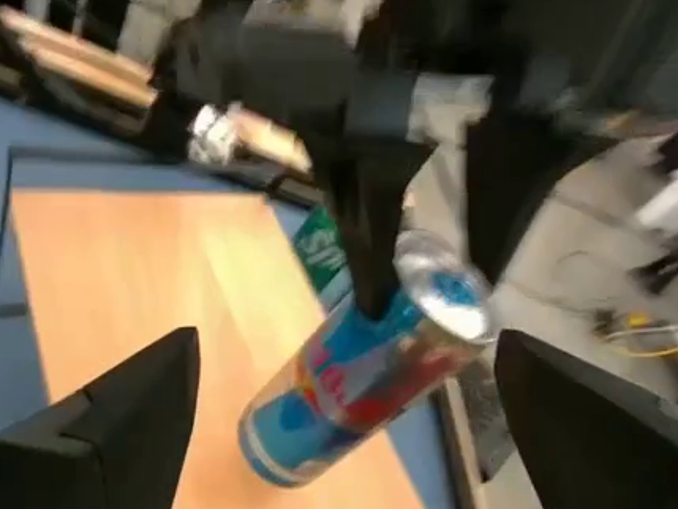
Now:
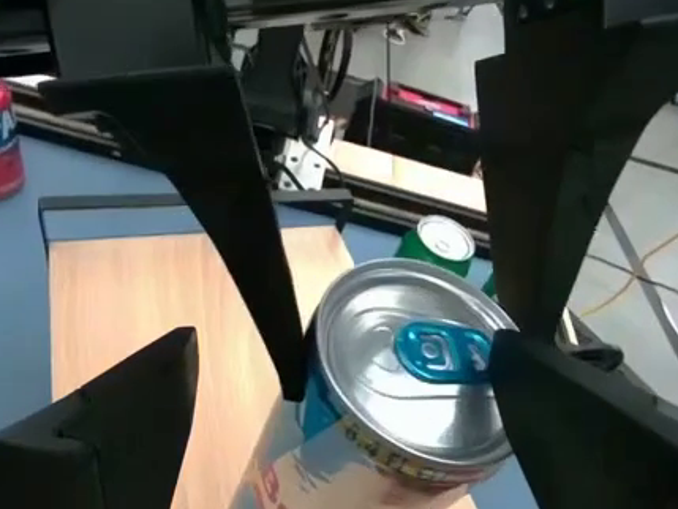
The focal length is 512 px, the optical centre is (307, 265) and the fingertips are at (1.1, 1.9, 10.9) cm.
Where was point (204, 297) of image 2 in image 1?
[160, 253]
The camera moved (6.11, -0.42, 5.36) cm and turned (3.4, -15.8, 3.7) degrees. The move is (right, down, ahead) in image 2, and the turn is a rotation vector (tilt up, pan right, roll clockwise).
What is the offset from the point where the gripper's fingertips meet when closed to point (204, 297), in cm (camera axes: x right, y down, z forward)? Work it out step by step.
Same point in image 1: (160, 253)
Lens distortion: small
With the camera's turn undone = (160, 253) rotated by (-3.4, 15.8, -3.7) degrees = (305, 288)
Shift in x = 305 - 204 = 101 px
Pixels from centre = 305 - 307 = -2 px
Depth = (focal length * move right - pixels from centre * move ahead) / shift = (512 * 6.11 - (-2) * 5.36) / 101 = (3128.32 - (-10.72)) / 101 = 3139.04 / 101 = 31.1 cm
Right of the camera = (x - centre x) * depth / focal length = (204 - 307) * 31.1 / 512 = -6.3 cm
Down from the camera = (y - centre y) * depth / focal length = (297 - 265) * 31.1 / 512 = 1.9 cm
Offset = (right, down, depth) - fingertips = (-6.3, 1.9, 31.1) - (1.1, 1.9, 10.9) = (-7.4, 0.0, 20.2) cm
Is that point where the fingertips would close? no
